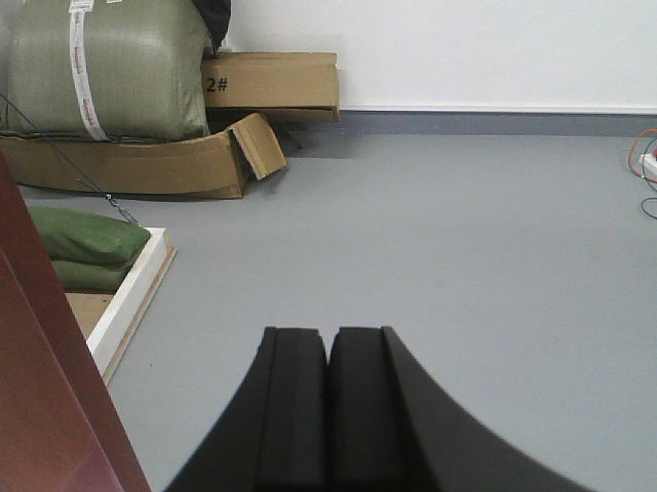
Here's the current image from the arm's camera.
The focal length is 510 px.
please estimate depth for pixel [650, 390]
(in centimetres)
Roughly 117.0 cm from the viewpoint.
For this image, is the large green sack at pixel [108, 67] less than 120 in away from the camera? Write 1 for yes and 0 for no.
1
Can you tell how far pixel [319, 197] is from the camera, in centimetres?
The depth is 186.9 cm.
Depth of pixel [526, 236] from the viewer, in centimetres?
It's about 165.5 cm away.
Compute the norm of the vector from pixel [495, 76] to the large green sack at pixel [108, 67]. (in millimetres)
roughly 1469 mm
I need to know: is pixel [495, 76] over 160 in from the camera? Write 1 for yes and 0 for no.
0
